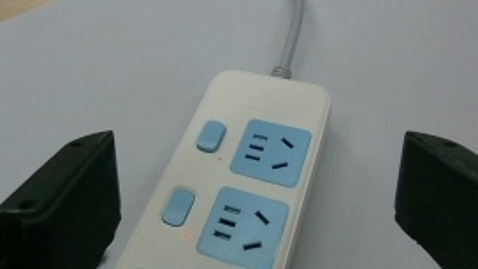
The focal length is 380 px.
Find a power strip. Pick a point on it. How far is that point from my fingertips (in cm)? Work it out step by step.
Where the fingertips would meet: pixel (261, 152), depth ≈ 11.4 cm
Power strip: pixel (243, 206), depth ≈ 17.8 cm
Ahead = object depth − fingertip depth = 17.8 − 11.4 = 6.4 cm
Right of the fingertips ≈ -0.3 cm
Down from the fingertips ≈ 3.0 cm
Straight-line distance = √(ahead² + right² + down²) = √(6.4² + (-0.3)² + 3.0²) = 7.1 cm
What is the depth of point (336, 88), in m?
0.252
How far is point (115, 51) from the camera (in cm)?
30.2
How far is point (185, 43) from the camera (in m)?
0.297
